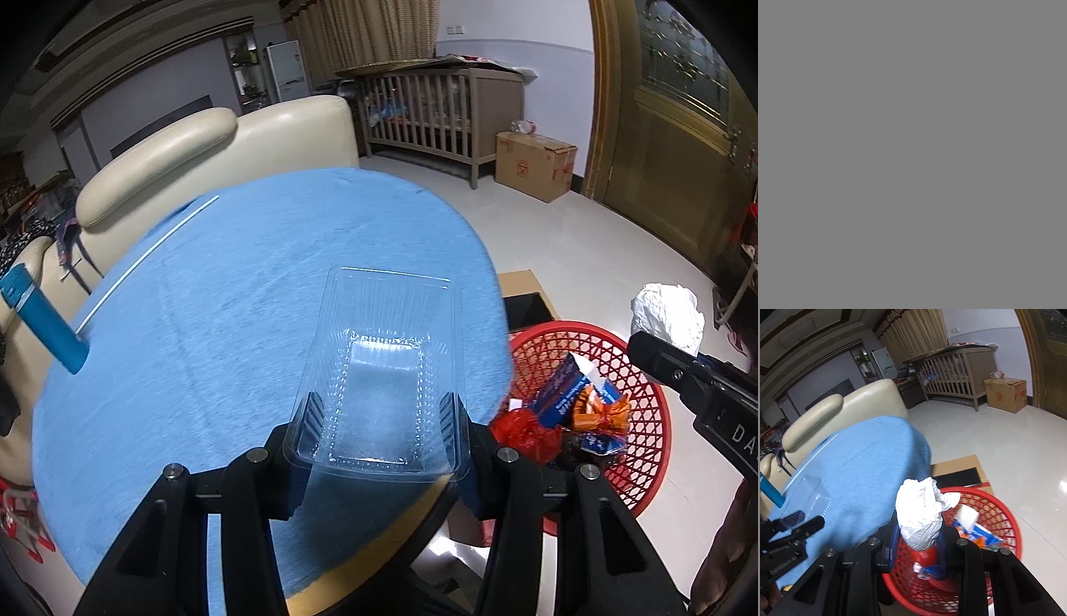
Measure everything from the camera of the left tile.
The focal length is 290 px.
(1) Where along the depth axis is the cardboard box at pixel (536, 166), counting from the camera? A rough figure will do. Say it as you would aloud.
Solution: One hundred forty-five centimetres
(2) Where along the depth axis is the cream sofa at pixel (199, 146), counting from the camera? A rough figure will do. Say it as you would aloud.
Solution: Fifty-three centimetres
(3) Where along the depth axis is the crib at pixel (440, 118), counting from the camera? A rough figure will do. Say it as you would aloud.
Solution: One hundred fifty-six centimetres
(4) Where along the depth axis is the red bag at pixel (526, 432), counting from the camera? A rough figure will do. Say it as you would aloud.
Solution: Twenty-five centimetres
